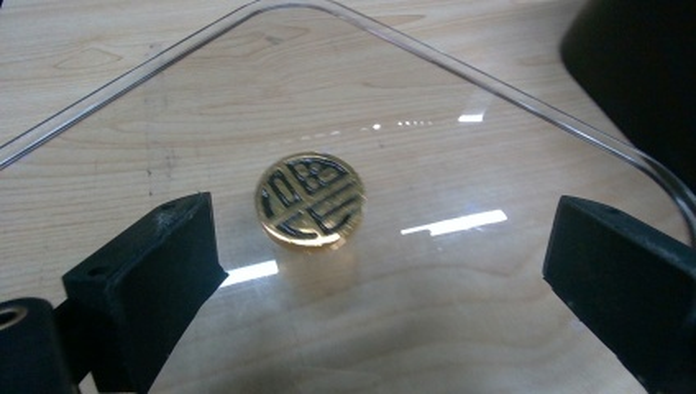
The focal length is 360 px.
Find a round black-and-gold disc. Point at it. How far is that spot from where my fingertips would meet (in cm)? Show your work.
Where the fingertips would meet: pixel (378, 221), depth ≈ 11.4 cm
Round black-and-gold disc: pixel (311, 191), depth ≈ 10.8 cm
Ahead = object depth − fingertip depth = 10.8 − 11.4 = -0.6 cm
Right of the fingertips ≈ -2.1 cm
Down from the fingertips ≈ -0.9 cm
Straight-line distance = √(ahead² + right² + down²) = √((-0.6)² + (-2.1)² + (-0.9)²) = 2.4 cm
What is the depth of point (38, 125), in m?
0.16
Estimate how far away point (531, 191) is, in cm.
15.2
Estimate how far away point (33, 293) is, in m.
0.12
